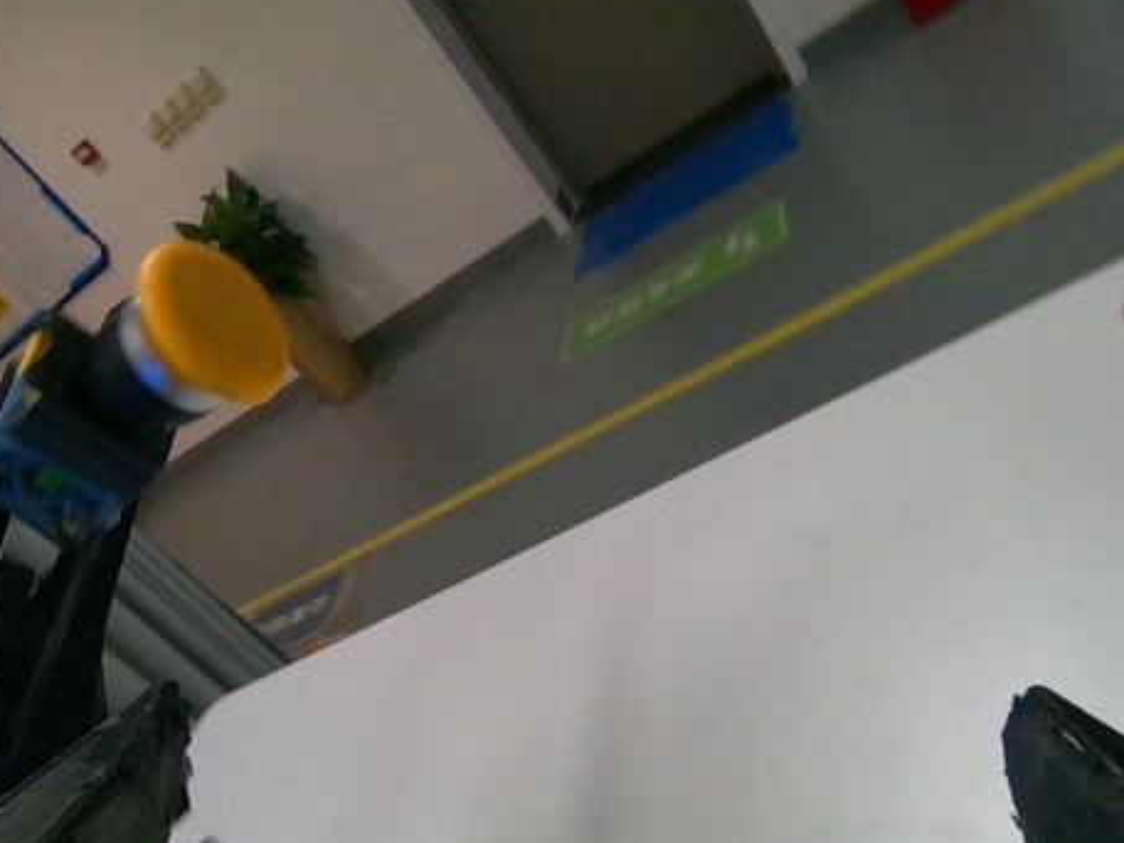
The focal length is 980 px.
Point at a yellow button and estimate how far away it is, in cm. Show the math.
Position in the image: (213, 326)
Edges: (145, 258), (277, 391)
Span in pixels = √((277 − 145)² + (391 − 258)²) = 187 px
True span ≈ 3.7 cm
Depth = focal length × true span / span in pixels = 980 × 3.7 / 187 = 19.4 cm
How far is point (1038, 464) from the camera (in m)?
0.481
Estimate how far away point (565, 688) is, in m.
0.600
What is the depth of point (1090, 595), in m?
0.411
